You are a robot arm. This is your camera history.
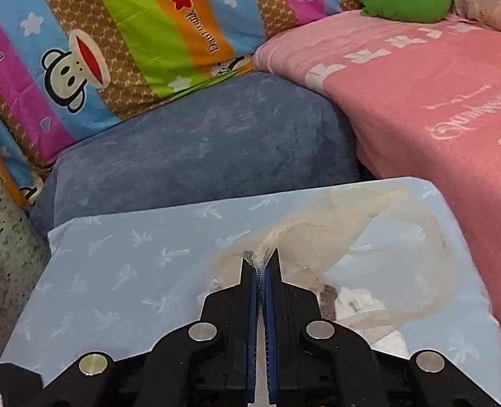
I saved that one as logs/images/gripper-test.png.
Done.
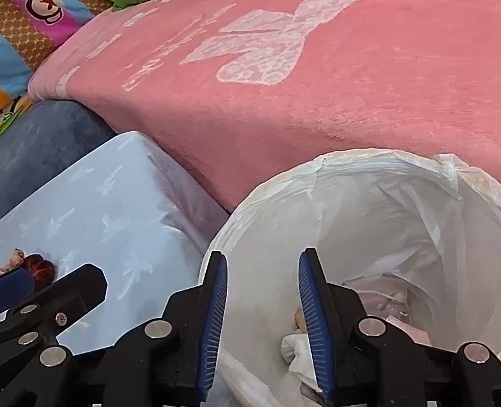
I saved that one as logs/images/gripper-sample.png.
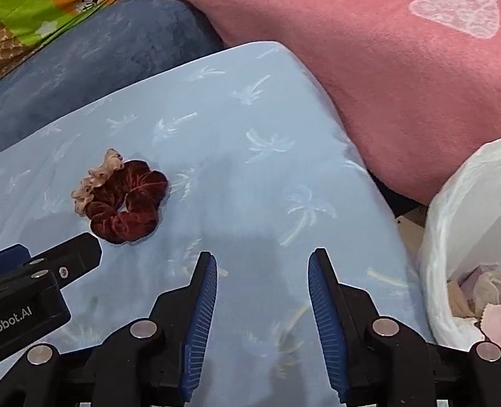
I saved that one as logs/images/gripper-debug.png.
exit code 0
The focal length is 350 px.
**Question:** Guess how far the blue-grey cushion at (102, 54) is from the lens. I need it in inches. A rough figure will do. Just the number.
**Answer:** 25

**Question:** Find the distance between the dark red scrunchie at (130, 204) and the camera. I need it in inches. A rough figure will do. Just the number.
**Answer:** 11

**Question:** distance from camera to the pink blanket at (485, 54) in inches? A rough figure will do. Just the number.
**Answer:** 10

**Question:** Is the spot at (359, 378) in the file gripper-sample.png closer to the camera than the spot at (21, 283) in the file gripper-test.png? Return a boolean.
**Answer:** true

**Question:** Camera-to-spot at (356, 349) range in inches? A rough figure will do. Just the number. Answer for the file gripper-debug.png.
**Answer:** 3

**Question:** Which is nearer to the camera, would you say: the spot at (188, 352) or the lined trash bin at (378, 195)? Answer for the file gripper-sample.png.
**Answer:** spot at (188, 352)

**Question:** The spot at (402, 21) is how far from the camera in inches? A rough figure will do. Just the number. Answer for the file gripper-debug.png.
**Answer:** 12

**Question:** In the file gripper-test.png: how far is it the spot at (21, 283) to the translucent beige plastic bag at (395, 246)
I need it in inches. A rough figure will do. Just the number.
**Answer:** 38

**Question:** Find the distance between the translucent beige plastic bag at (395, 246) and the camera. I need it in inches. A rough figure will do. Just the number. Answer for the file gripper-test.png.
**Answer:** 16

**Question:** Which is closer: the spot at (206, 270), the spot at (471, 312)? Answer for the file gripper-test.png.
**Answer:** spot at (471, 312)

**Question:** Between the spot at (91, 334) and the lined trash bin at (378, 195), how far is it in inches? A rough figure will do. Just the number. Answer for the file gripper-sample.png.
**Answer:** 12

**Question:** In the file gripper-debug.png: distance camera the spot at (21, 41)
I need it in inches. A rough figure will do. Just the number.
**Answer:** 29

